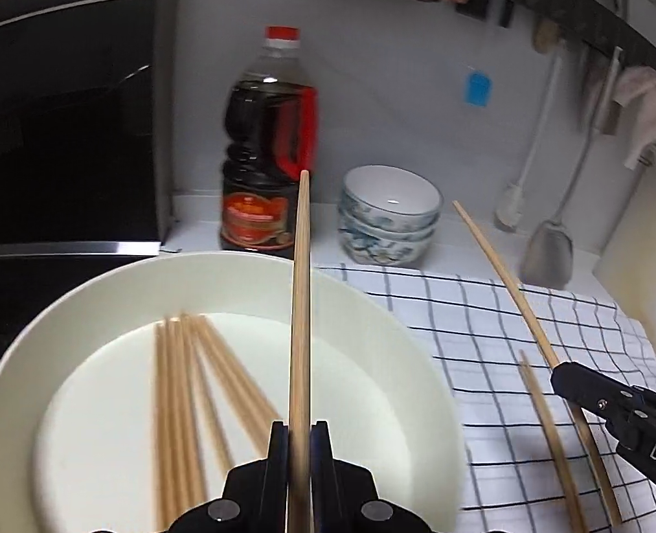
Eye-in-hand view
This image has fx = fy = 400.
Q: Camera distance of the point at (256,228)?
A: 41.0 centimetres
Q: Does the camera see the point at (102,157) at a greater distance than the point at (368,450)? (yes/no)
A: Yes
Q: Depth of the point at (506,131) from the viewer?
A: 48.5 centimetres
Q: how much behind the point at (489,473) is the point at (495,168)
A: 24.9 centimetres
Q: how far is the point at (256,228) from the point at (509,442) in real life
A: 32.2 centimetres
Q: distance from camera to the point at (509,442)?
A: 29.7 centimetres
